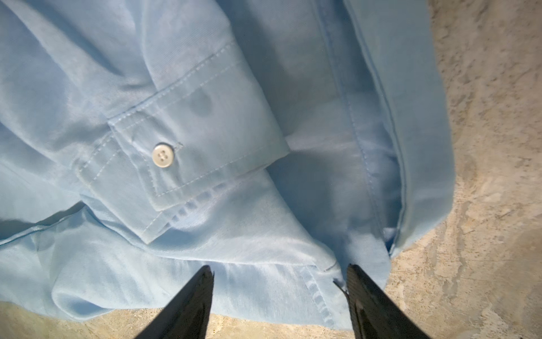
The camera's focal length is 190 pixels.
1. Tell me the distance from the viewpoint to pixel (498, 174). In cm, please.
9.8 centimetres from the camera.
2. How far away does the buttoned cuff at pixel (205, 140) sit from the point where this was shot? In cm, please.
About 9.5 centimetres.
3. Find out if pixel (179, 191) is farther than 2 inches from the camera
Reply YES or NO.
YES
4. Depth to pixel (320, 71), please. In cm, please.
About 9.3 centimetres from the camera.
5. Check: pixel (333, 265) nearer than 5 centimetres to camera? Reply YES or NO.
NO
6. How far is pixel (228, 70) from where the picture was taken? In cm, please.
The depth is 8.5 centimetres.
